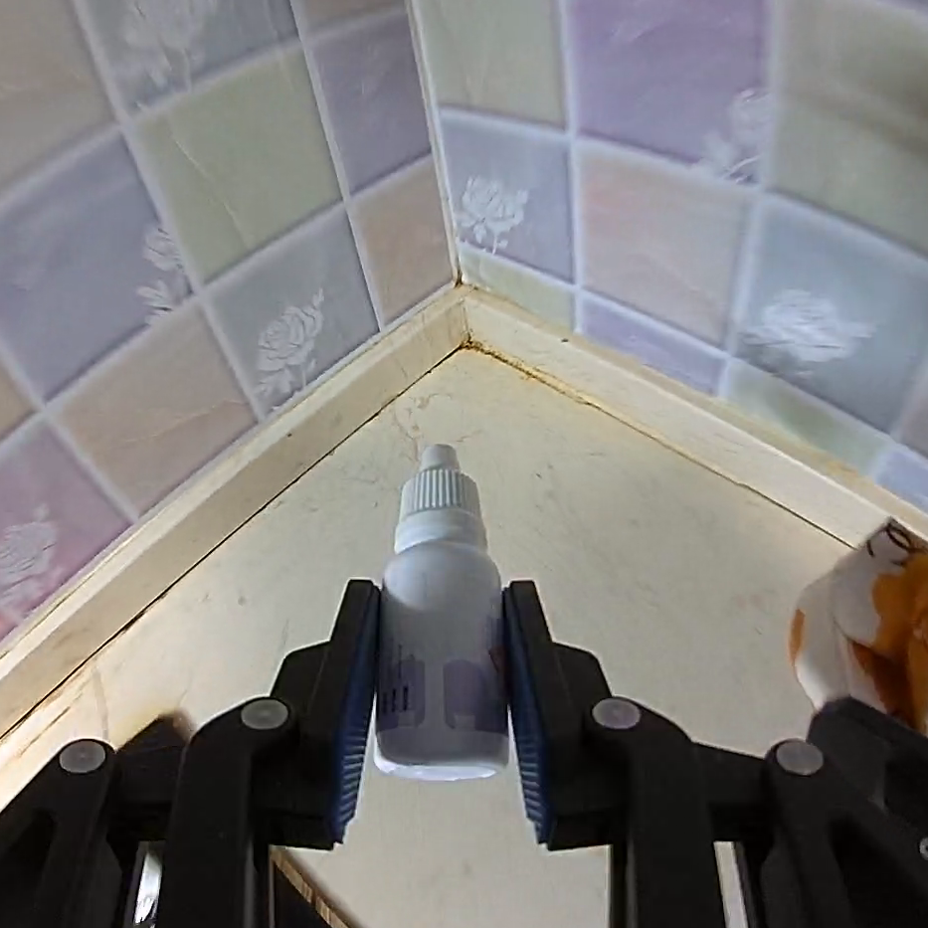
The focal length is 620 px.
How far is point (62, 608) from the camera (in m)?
0.271
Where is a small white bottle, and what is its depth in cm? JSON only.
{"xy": [441, 652], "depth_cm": 10.7}
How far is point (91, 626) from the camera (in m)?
0.282
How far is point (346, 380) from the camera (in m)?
0.352
